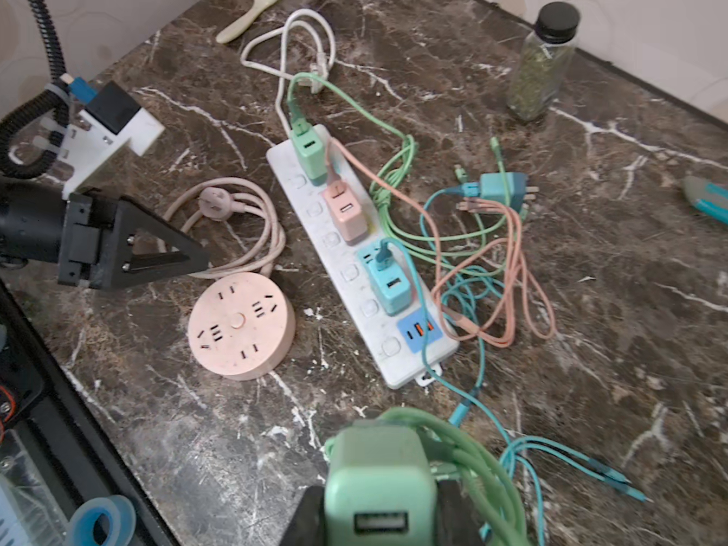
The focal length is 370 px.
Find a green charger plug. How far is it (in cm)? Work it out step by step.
Location: (380, 487)
Edge pixels: (326, 522), (434, 522)
Apparent size = 434 − 326 = 108 px
Real size ≈ 2.4 cm
Distance = focal length × real size / apparent size = 370 × 2.4 / 108 = 8.2 cm
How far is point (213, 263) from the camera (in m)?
0.420
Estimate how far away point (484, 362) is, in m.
0.342
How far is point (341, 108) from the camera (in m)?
0.489
